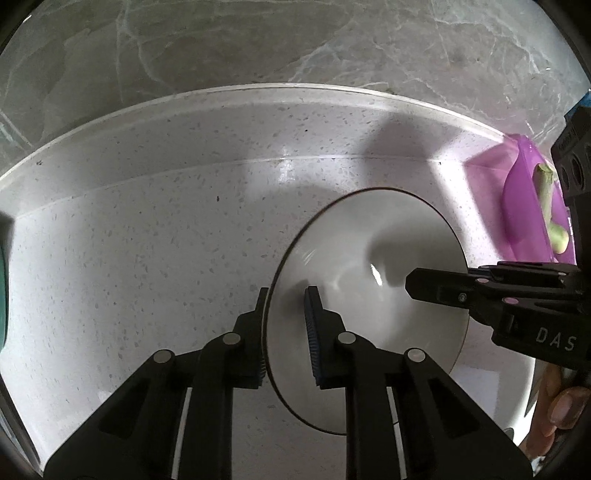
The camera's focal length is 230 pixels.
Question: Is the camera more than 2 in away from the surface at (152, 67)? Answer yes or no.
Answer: Yes

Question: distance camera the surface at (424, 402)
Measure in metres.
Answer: 0.04 m

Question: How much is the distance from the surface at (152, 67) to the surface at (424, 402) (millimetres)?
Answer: 241 mm

